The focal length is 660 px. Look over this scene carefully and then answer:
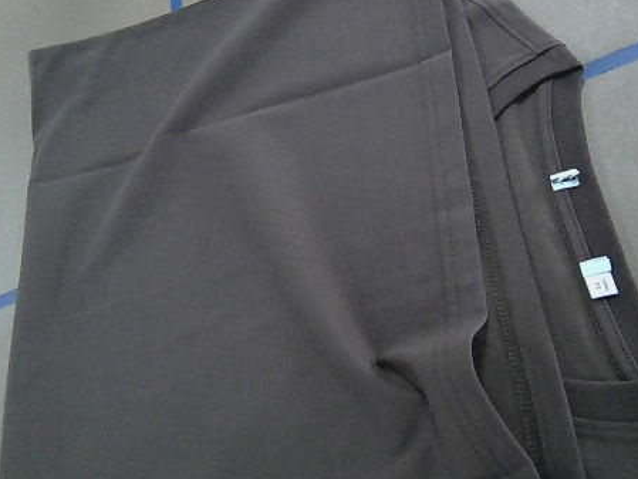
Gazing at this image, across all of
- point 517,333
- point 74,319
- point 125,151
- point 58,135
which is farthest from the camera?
point 58,135

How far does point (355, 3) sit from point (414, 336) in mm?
233

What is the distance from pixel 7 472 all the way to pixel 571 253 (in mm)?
351

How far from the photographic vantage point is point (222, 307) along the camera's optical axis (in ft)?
1.262

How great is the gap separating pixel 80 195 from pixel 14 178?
3.00 inches

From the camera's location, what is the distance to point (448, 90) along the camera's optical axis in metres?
0.372

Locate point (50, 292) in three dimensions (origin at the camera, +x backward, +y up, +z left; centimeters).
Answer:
(-45.1, -3.5, 17.8)

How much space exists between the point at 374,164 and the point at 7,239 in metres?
0.285

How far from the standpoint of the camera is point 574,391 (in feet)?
0.926

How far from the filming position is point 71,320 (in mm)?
432

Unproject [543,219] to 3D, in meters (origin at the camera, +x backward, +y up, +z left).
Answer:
(-0.319, 0.010, -0.112)

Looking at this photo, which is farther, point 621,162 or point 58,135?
point 58,135

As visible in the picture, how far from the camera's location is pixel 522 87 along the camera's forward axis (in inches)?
13.96

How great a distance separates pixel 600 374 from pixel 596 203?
0.274ft

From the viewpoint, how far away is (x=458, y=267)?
32.9 cm

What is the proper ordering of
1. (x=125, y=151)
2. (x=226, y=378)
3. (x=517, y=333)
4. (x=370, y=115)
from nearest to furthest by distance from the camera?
(x=517, y=333) → (x=226, y=378) → (x=370, y=115) → (x=125, y=151)

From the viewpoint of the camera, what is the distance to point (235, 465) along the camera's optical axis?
0.343m

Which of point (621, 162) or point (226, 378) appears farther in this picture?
point (226, 378)

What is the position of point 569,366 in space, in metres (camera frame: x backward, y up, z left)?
(-0.288, -0.057, -0.113)

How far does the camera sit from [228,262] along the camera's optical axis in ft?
1.296

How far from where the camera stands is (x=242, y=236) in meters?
0.397

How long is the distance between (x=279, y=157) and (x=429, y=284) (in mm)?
134

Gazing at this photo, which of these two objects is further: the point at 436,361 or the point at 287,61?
the point at 287,61
